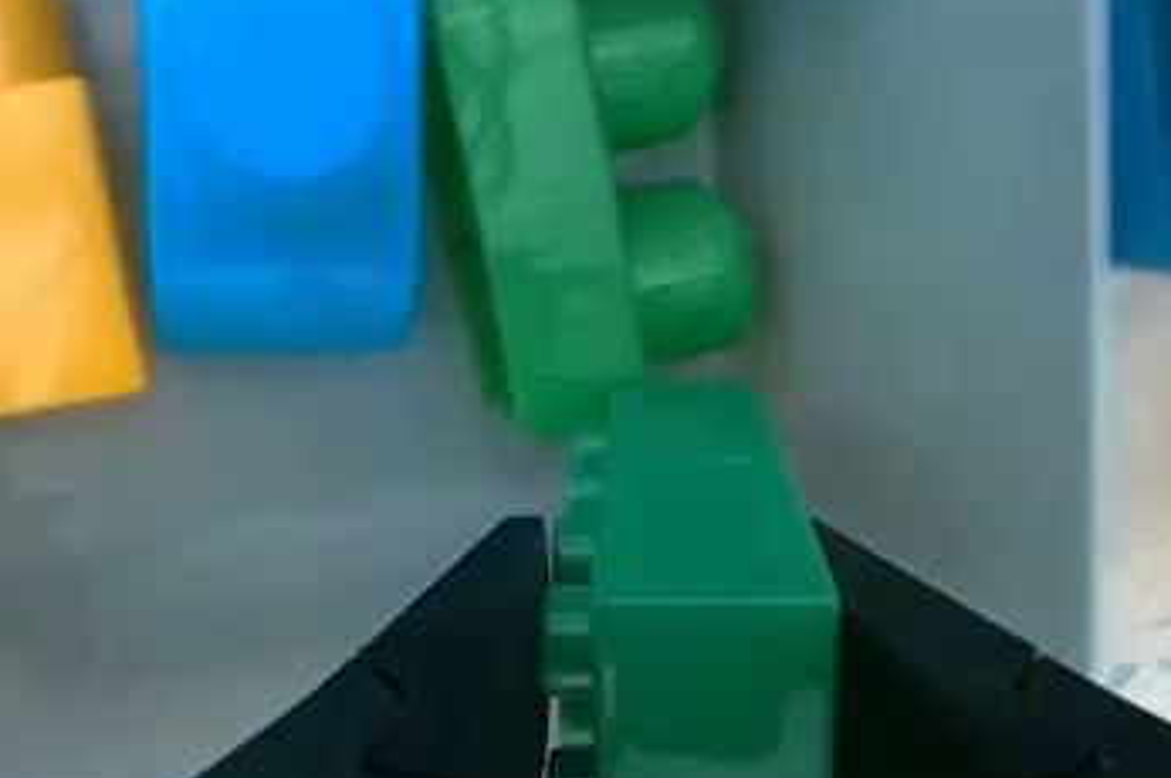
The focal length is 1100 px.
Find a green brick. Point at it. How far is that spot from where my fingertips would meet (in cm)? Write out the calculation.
Where the fingertips would meet: at (645, 554), depth ≈ 11.0 cm
Green brick: at (688, 657), depth ≈ 8.2 cm
Forward = object depth − fingertip depth = 8.2 − 11.0 = -2.8 cm
Right of the fingertips ≈ 0.1 cm
Down from the fingertips ≈ 0.3 cm
Total distance = √(forward² + right² + down²) = √((-2.8)² + 0.1² + 0.3²) = 2.8 cm
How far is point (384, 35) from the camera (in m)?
0.123
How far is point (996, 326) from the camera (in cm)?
12.0
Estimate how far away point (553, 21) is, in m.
0.137
